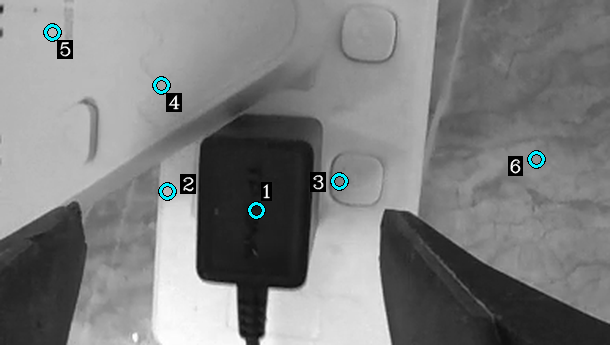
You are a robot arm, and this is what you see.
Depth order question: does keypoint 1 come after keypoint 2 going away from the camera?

no

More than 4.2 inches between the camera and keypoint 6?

yes

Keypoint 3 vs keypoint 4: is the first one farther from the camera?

yes

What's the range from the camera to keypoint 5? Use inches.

~6.9 inches

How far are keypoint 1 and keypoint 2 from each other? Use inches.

~2.5 inches

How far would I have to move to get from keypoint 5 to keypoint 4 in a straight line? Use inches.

~1.3 inches

